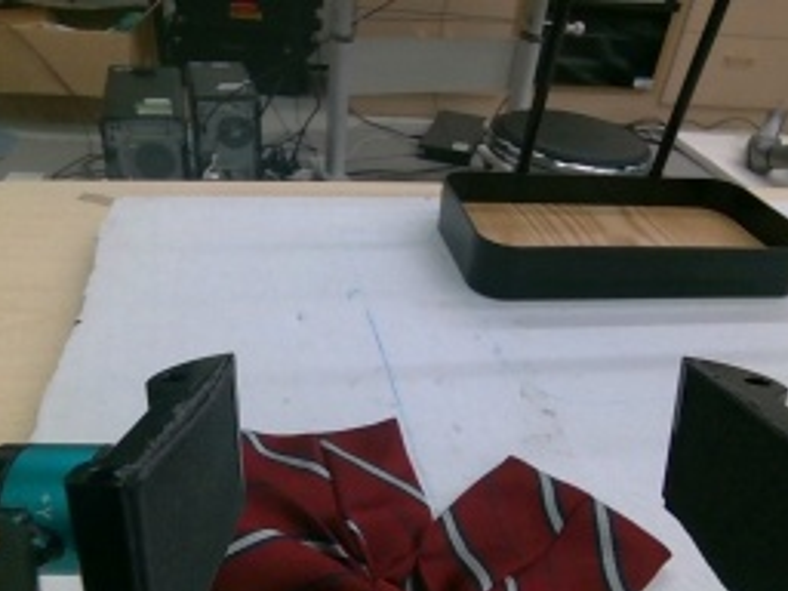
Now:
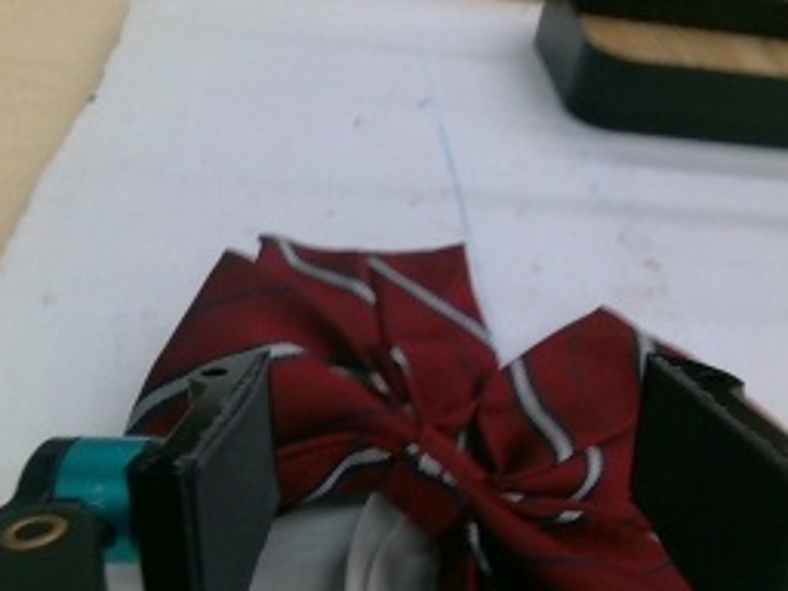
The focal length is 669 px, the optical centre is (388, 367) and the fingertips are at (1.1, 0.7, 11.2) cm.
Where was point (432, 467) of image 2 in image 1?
out of view
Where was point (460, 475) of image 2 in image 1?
out of view
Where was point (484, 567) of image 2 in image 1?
out of view
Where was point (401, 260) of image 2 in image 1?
[347, 437]
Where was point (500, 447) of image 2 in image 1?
[437, 588]
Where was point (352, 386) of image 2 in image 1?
[319, 556]
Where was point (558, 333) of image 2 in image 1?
[478, 483]
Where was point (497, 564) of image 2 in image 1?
out of view
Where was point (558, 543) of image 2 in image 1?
out of view
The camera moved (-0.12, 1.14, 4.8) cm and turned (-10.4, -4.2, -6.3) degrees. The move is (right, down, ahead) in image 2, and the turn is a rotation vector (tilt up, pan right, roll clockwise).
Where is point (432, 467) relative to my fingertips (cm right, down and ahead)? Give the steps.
Match in image 1: out of view, so can't triangulate
Estimated depth ≈ 12.6 cm
Right of the camera = (x − centre x) × depth / focal length = (432 − 388) × 12.6 / 669 = 0.8 cm
Down from the camera = (y − centre y) × depth / focal length = (467 − 367) × 12.6 / 669 = 1.9 cm
Offset = (right, down, depth) − fingertips = (0.8, 1.9, 12.6) − (1.1, 0.7, 11.2) = (-0.3, 1.2, 1.4) cm
Between the fingers? maybe
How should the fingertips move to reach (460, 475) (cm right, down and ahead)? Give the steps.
Match in image 1: out of view, so can't triangulate
Estimated depth ≈ 12.6 cm
Right of the camera = (x − centre x) × depth / focal length = (460 − 388) × 12.6 / 669 = 1.4 cm
Down from the camera = (y − centre y) × depth / focal length = (475 − 367) × 12.6 / 669 = 2.0 cm
Offset = (right, down, depth) − fingertips = (1.4, 2.0, 12.6) − (1.1, 0.7, 11.2) = (0.3, 1.3, 1.4) cm
Between the fingers? maybe
